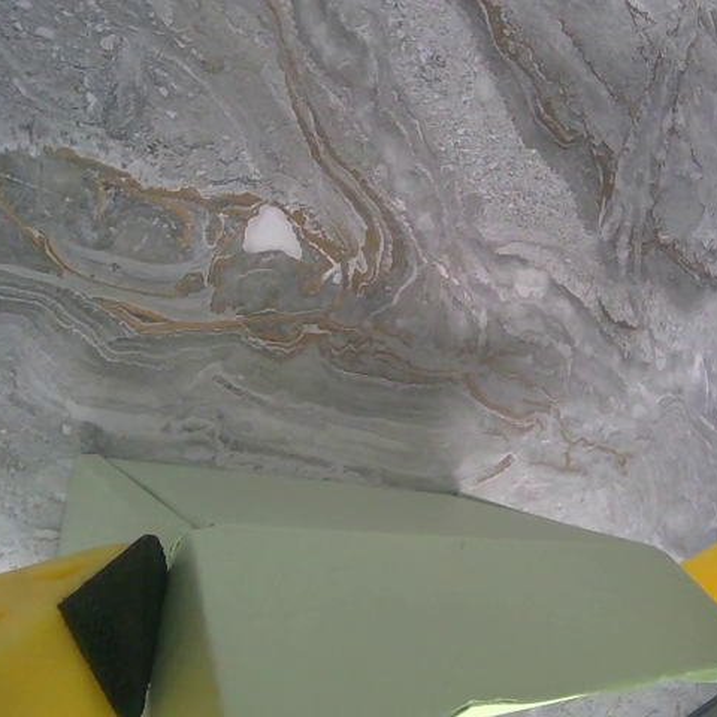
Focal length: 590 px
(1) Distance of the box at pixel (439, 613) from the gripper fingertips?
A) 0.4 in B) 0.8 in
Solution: B
